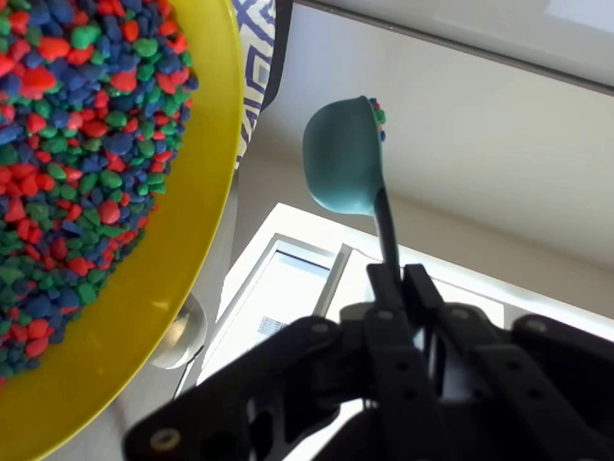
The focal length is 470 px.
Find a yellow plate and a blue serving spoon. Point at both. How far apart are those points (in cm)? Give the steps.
Yellow plate: at (213, 185), depth ≈ 24.8 cm
Blue serving spoon: at (342, 157), depth ≈ 18.8 cm
Gap in the image plane ≈ 6.4 cm
Depth gap = 24.8 − 18.8 = 6.0 cm
Total distance = √(gap in the image plane² + depth gap²) = √(6.4² + 6.0²) = 8.8 cm
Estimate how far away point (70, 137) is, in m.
0.174
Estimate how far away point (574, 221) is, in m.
1.623
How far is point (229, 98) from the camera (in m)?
0.223
